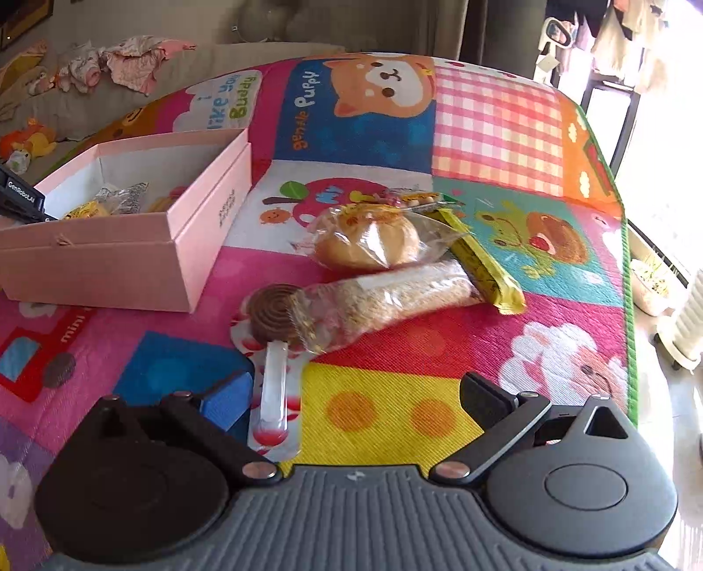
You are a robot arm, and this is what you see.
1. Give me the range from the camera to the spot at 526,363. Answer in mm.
186
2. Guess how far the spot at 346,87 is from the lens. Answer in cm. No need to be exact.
37
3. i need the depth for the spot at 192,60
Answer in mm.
803
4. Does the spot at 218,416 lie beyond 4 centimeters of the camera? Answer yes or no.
Yes
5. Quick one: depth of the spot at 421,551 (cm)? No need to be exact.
4
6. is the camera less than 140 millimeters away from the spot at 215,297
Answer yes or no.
No
